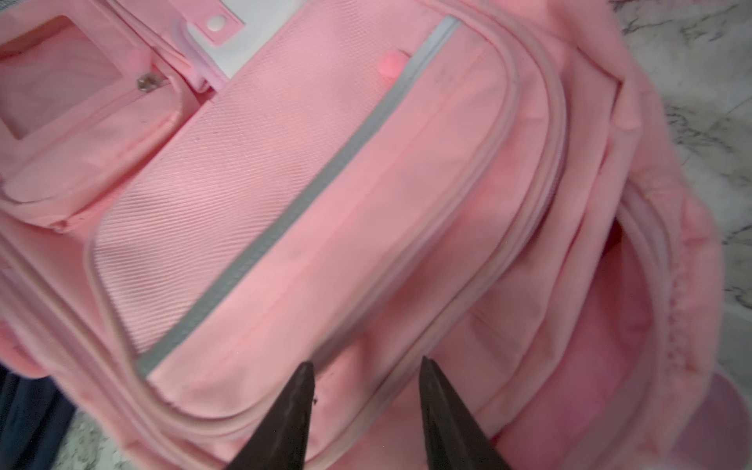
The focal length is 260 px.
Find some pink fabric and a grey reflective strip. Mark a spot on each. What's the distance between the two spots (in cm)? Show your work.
Pink fabric: pixel (507, 243), depth ≈ 10.3 cm
Grey reflective strip: pixel (236, 271), depth ≈ 10.6 cm
Gap in the image plane ≈ 10.8 cm
Depth gap = 10.6 - 10.3 = 0.3 cm
Total distance = √(gap in the image plane² + depth gap²) = √(10.8² + 0.3²) = 10.8 cm
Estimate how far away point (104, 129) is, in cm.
13.8
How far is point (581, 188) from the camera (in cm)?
10.6
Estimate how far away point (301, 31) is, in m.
0.139
